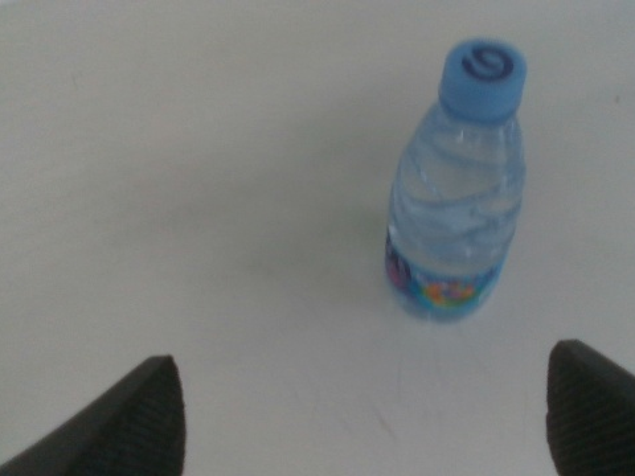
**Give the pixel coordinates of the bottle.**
<459, 198>

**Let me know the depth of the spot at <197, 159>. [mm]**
Approximately 427 mm

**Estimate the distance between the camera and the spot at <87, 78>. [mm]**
Approximately 487 mm

